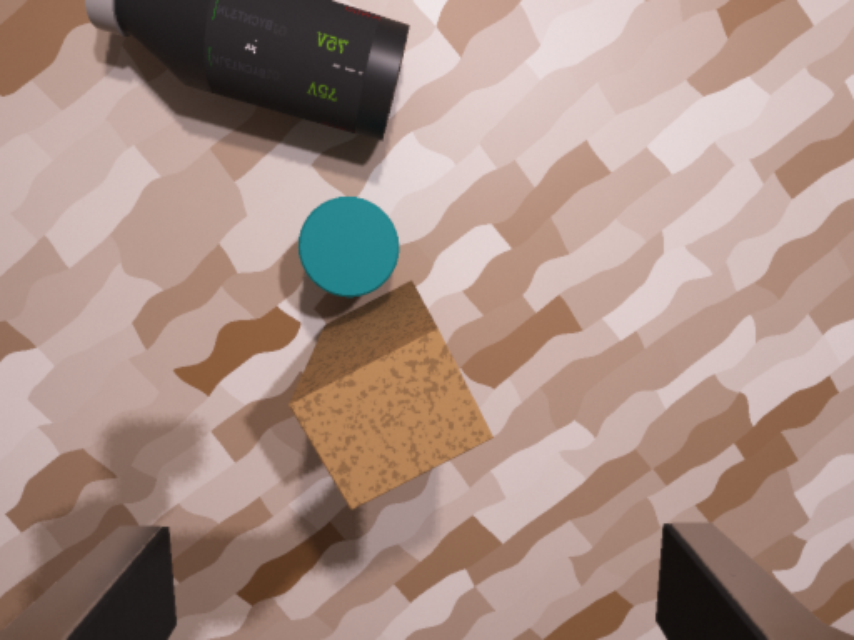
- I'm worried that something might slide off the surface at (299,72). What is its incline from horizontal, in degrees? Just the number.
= 26
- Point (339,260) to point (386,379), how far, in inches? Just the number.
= 3.9
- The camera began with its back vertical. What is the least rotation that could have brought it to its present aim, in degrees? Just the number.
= 78
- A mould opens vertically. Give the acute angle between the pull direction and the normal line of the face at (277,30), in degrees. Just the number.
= 4
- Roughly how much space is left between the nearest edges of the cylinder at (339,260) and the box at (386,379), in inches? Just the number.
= 0.5
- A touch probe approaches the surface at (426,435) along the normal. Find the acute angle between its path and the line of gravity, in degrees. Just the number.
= 0
